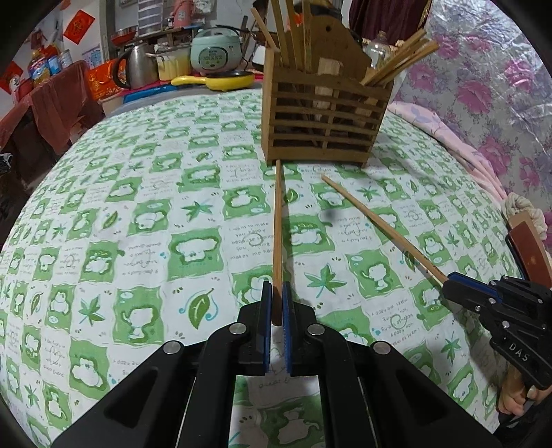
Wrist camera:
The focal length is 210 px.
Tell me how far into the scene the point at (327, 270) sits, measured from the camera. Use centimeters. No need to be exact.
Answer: Estimated at 16 centimeters.
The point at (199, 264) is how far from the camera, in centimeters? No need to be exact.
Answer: I'd estimate 15 centimeters.
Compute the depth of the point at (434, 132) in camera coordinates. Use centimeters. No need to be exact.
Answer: Estimated at 41 centimeters.
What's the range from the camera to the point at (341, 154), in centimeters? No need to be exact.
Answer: Its depth is about 25 centimeters.
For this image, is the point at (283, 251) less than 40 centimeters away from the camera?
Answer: Yes
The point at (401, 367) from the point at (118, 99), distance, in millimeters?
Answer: Roughly 1108 millimeters.
